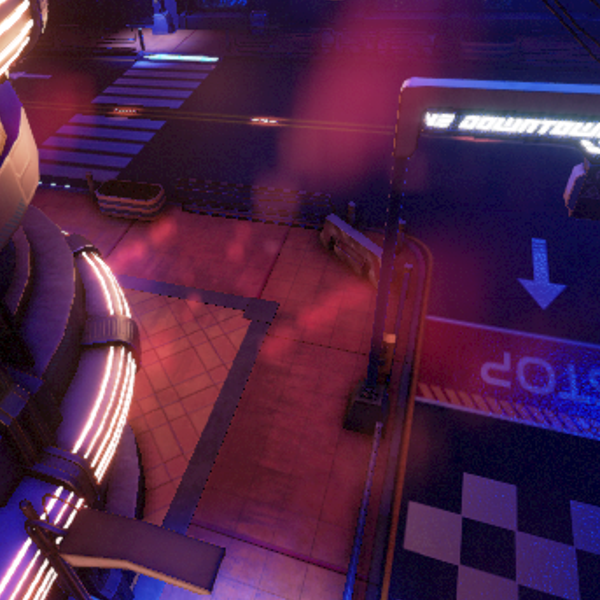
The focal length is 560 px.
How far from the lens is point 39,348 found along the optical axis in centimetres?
643

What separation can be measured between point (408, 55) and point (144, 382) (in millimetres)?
21348

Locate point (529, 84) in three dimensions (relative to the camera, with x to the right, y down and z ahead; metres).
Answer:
(2.67, -2.60, 7.16)

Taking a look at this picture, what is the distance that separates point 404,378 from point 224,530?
521 centimetres

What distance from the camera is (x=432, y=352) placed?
13964 mm

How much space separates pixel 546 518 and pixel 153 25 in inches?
1252

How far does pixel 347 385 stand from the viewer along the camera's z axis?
12945 mm

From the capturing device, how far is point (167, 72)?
27.1m

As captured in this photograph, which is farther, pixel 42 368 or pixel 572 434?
pixel 572 434

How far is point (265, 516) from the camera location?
1067 cm

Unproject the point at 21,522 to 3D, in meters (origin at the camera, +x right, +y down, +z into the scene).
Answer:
(-2.96, 2.36, 5.62)

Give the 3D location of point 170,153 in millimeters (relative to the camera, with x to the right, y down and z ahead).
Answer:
(-5141, -5762, 21154)

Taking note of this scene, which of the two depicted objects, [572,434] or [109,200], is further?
[109,200]

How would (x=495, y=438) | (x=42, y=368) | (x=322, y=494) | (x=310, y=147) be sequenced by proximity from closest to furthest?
(x=42, y=368) < (x=322, y=494) < (x=495, y=438) < (x=310, y=147)

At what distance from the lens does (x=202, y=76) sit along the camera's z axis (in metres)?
26.6

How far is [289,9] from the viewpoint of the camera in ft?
98.7

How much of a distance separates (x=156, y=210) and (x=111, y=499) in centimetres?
985

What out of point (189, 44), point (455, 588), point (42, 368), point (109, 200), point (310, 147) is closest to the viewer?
point (42, 368)

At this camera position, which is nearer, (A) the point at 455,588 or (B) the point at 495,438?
(A) the point at 455,588

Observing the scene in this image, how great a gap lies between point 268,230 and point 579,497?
10.2 meters

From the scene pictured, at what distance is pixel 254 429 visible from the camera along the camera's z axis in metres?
12.0

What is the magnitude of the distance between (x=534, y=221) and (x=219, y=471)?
12.1m

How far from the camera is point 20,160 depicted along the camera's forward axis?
561 centimetres
